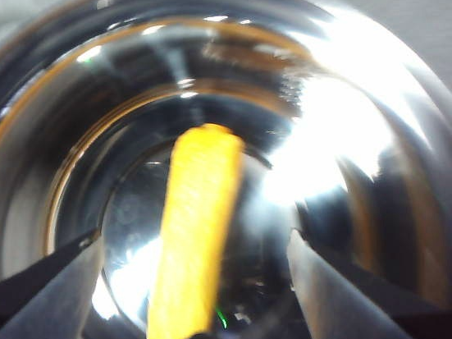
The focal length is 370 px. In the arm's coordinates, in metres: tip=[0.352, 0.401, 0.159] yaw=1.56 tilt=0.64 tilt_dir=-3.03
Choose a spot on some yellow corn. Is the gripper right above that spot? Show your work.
Yellow corn: pixel (197, 217)
Going straight down, the gripper lands at: (205, 246)
Error right in the image ≈ -0.004 m
Error up in the image ≈ 0.015 m
Image right, in the arm's axes = (cos(yaw), sin(yaw)) = (cos(1.56), sin(1.56)) = (0.011, 1.000)
Image up, in the arm's axes = (-sin(yaw), cos(yaw)) = (-1.000, 0.011)
Move = error right · image right + error up · image up = -0.004 · (0.011, 1.000) + 0.015 · (-1.000, 0.011) = (-0.015, -0.004) m
Target = tip + move = (0.352, 0.401) + (-0.015, -0.004) = (0.337, 0.397) m
Length of the move = √((-0.015)² + (-0.004)²) = 0.016 m
Lined up (within 0.02 m)? 0.016 < 0.02, so yes
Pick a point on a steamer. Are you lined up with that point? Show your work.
Steamer: pixel (25, 135)
Going straight down, the gripper lands at: (205, 246)
Error right in the image ≈ -0.095 m
Error up in the image ≈ 0.056 m
Image right, in the arm's axes = (cos(yaw), sin(yaw)) = (cos(1.56), sin(1.56)) = (0.011, 1.000)
Image up, in the arm's axes = (-sin(yaw), cos(yaw)) = (-1.000, 0.011)
Move = error right · image right + error up · image up = -0.095 · (0.011, 1.000) + 0.056 · (-1.000, 0.011) = (-0.057, -0.094) m
Target = tip + move = (0.352, 0.401) + (-0.057, -0.094) = (0.295, 0.307) m
Length of the move = √((-0.057)² + (-0.094)²) = 0.110 m
Lined up (within 0.02 m)? 0.110 ≥ 0.02, so no
